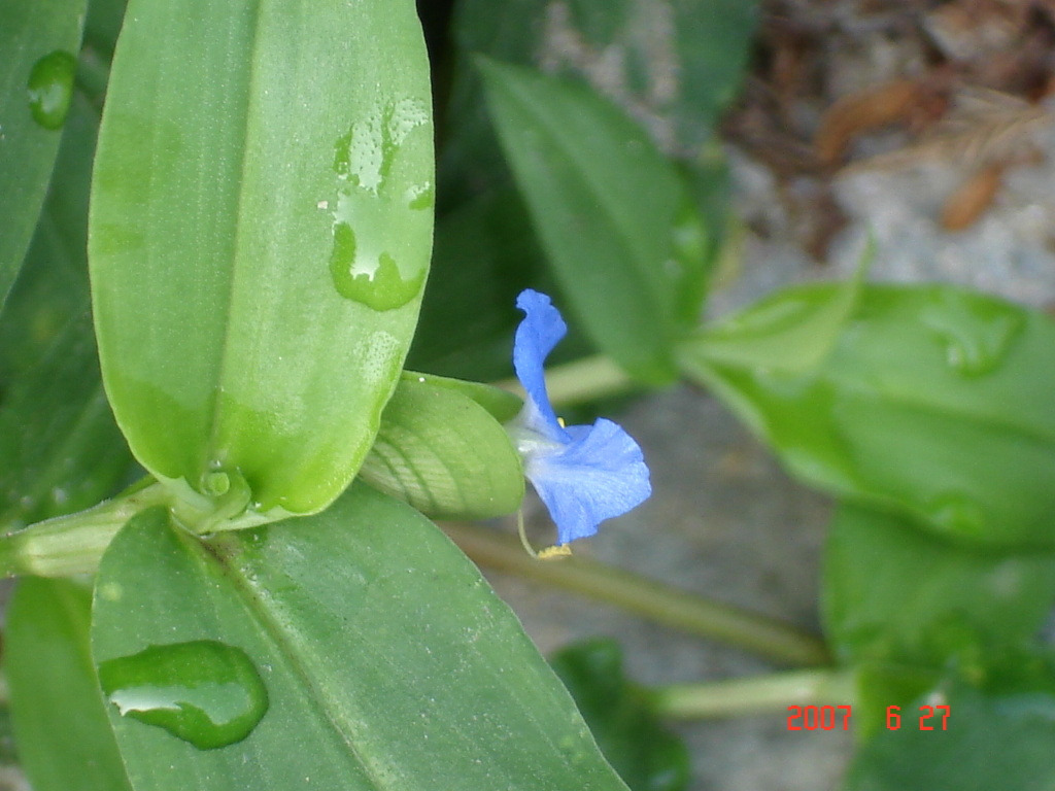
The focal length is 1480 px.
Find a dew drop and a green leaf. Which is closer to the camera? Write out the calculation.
Dew drop: at (188, 691), depth ≈ 11.7 cm
Green leaf: at (601, 215), depth ≈ 17.1 cm
Depths: 11.7 < 17.1
Closer: dew drop
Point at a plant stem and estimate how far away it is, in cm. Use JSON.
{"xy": [643, 596], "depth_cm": 19.1}
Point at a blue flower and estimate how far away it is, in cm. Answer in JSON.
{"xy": [570, 451], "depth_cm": 12.0}
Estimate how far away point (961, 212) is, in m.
0.207
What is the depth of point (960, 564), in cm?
18.8
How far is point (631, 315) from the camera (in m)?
0.174
